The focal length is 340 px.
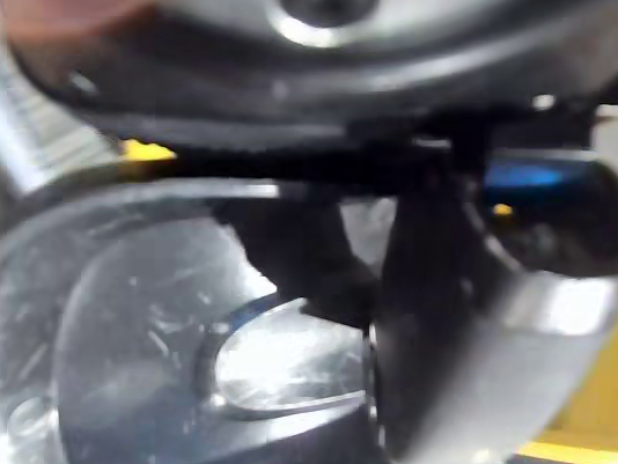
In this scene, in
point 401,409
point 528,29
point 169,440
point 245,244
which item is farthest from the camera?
point 169,440

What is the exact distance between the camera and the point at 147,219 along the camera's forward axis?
9.3cm

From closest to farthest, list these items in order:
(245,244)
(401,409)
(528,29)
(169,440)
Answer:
1. (528,29)
2. (401,409)
3. (245,244)
4. (169,440)

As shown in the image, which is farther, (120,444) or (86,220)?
(120,444)

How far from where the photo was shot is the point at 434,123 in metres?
0.05

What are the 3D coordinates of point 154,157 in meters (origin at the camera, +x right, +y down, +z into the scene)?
(-0.033, -0.016, 0.075)

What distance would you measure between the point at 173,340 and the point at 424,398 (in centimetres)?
8.7

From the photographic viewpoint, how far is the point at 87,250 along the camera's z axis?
0.09 metres

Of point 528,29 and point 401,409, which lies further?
point 401,409

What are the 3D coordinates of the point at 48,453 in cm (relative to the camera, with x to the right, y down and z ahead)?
(-8.6, 7.3, 11.5)

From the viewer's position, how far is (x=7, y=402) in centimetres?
10.1

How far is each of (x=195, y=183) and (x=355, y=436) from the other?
146mm

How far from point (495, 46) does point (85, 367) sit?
13.2 cm

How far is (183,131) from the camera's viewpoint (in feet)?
0.16

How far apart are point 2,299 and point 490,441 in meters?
0.11

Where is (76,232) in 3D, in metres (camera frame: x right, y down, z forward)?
(-0.056, 0.000, 0.085)

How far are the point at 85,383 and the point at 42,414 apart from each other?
0.02 meters

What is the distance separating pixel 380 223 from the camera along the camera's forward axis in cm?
10.0

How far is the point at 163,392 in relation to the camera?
0.12 meters

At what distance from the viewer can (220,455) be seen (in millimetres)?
139

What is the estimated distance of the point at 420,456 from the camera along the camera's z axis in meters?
0.07

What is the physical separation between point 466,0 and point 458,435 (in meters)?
0.07

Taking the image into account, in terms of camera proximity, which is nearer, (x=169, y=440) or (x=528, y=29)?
(x=528, y=29)
